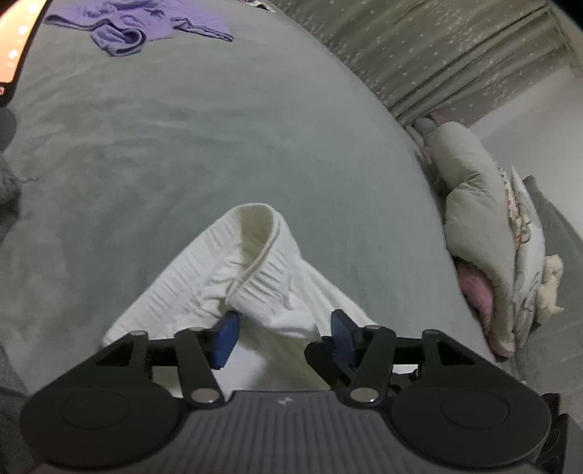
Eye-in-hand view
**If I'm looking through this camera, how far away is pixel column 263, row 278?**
150 millimeters

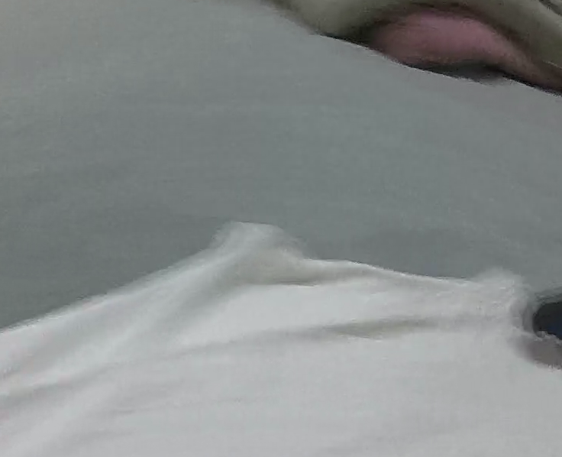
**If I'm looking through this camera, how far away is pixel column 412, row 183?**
423 millimeters

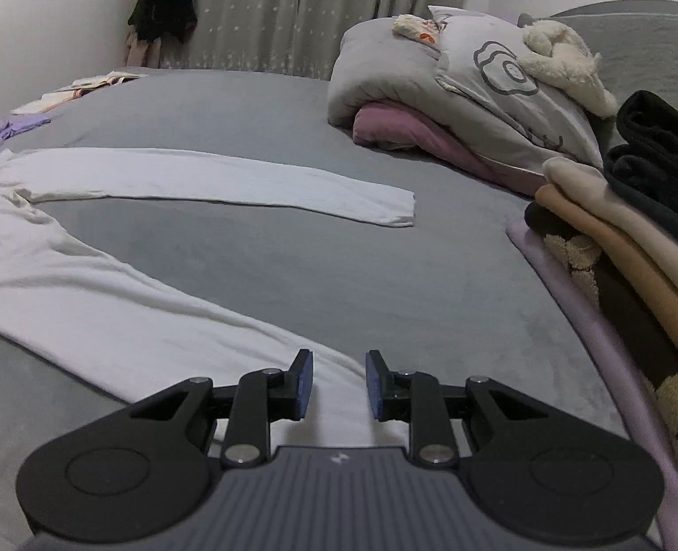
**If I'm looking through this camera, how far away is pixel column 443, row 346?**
215 millimeters

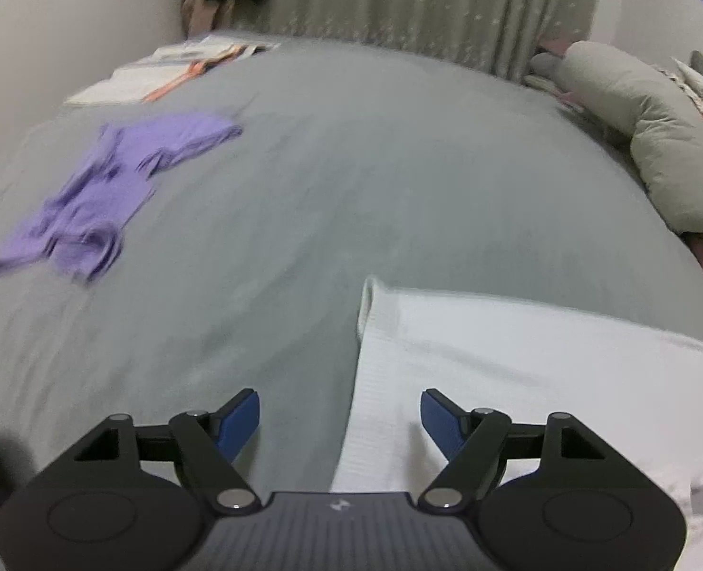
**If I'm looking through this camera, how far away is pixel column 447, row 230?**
305 millimeters

